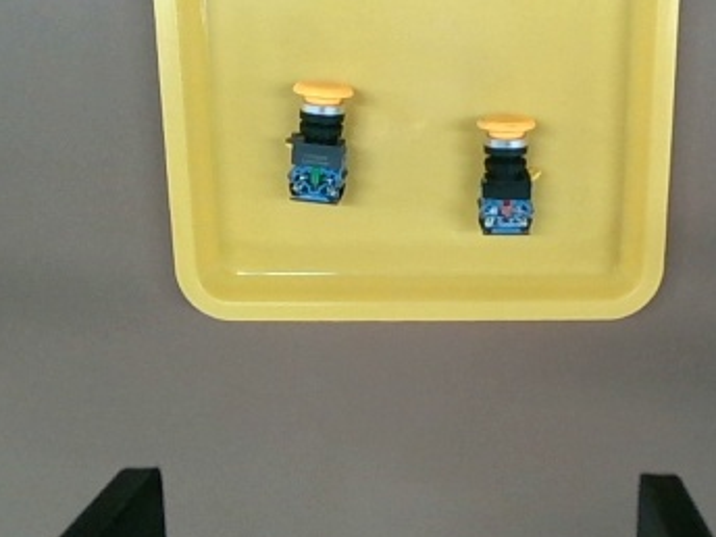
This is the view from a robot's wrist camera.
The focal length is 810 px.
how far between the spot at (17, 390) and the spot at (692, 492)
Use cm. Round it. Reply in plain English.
About 51 centimetres, straight-line.
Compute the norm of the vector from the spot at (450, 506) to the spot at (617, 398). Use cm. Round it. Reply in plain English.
approx 15 centimetres
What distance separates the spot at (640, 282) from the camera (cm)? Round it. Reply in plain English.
Looks like 54 centimetres.
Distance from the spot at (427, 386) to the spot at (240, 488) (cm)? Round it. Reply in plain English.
They're about 17 centimetres apart.
